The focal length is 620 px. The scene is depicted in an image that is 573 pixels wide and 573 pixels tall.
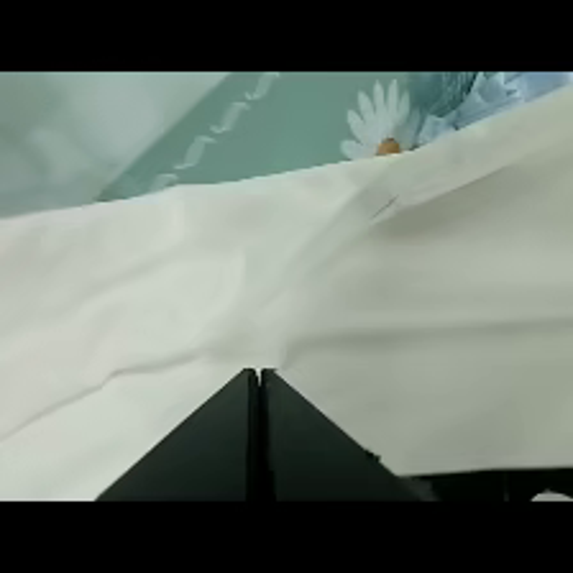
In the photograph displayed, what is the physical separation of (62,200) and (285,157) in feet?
0.514

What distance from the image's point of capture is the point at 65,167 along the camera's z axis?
11.15 inches

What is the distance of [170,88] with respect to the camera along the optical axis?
1.047 feet

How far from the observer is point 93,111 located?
289mm

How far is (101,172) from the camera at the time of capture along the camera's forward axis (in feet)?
0.975

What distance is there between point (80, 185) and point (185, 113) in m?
0.074

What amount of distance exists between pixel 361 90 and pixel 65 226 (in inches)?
9.85

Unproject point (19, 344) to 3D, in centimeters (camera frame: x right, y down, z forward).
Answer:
(-11.5, 2.2, 28.4)

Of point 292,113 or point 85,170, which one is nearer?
point 85,170

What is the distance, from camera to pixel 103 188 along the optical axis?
29.9 centimetres

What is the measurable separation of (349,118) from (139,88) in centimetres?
18.0

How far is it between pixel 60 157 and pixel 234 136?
112mm

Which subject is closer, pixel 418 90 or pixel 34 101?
pixel 34 101

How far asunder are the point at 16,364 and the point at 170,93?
0.512 feet

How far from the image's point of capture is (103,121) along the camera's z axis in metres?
0.293

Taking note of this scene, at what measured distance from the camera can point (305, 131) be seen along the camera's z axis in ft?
1.322

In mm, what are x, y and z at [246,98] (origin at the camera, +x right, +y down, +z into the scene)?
(-12, -116, 361)

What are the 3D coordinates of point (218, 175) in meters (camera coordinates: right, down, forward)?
(-0.028, -0.070, 0.352)

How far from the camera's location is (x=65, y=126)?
0.280 meters

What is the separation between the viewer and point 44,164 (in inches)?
10.87

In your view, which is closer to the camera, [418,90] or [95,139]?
[95,139]
